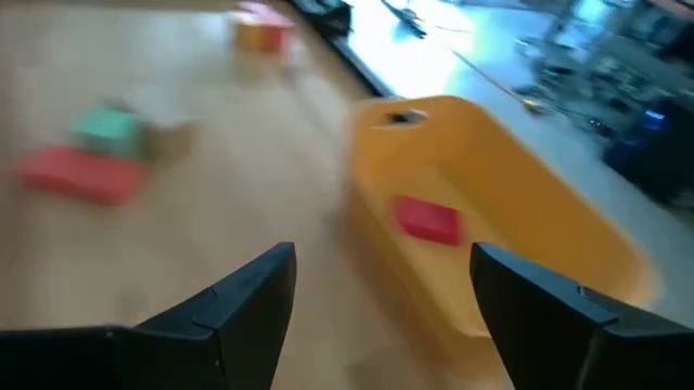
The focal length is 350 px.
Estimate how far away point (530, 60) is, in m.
3.191
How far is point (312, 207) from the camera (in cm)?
28.7
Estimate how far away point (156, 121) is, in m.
0.261
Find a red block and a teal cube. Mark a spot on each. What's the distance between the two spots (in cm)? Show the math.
Red block: at (98, 178), depth ≈ 23.4 cm
Teal cube: at (106, 129), depth ≈ 24.3 cm
Difference across the image ≈ 3.4 cm
Depth difference = 24.3 - 23.4 = 0.9 cm
Straight-line distance = sqrt(difference across the image^2 + depth difference^2) = sqrt(3.4^2 + 0.9^2) = 3.5 cm
